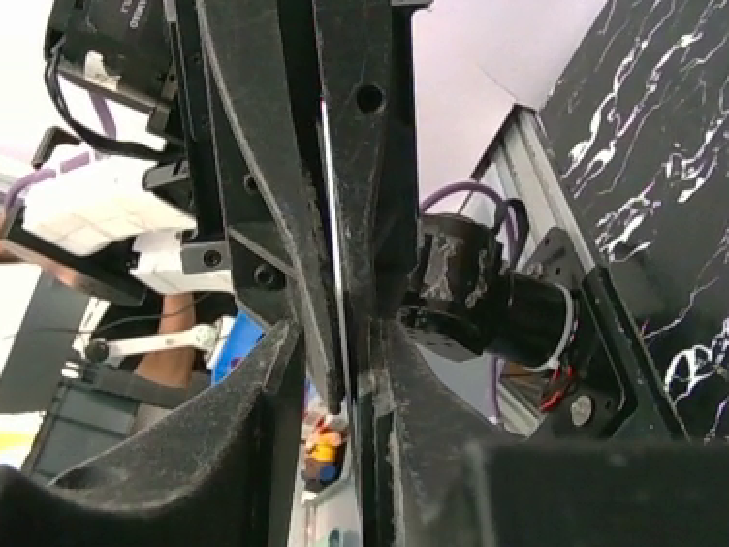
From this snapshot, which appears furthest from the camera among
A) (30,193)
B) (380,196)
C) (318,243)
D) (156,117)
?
(30,193)

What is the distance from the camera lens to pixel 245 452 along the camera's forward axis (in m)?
0.083

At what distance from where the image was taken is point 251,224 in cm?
22.8

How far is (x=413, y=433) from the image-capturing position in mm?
86

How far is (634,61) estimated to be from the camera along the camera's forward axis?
0.585 meters

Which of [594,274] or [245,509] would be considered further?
[594,274]

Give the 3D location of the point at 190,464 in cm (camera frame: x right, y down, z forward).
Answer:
(-1.7, 1.9, 7.6)

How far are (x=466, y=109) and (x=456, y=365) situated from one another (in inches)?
10.09

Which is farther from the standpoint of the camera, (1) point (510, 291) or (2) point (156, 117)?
(1) point (510, 291)

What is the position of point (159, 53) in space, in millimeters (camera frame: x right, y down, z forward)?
(-75, -81, 278)

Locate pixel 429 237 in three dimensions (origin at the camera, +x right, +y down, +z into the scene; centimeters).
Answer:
(4.1, -2.3, 48.4)

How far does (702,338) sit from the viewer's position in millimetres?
413

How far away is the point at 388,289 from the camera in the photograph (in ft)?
0.756

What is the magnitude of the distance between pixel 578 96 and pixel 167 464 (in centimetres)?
64.0

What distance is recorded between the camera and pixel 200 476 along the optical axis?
0.071 metres

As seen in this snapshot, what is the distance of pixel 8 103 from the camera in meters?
0.746

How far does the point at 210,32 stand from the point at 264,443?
13.8 centimetres

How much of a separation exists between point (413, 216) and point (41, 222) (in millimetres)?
352

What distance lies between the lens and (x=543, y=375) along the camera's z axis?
54.0 cm

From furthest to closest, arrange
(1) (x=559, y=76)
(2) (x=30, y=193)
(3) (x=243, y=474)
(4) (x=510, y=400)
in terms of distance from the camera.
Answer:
(1) (x=559, y=76), (4) (x=510, y=400), (2) (x=30, y=193), (3) (x=243, y=474)

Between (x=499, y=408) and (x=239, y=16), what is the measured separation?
1.497 feet

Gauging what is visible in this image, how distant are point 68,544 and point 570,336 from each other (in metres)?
0.501

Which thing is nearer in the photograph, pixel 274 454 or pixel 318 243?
pixel 274 454
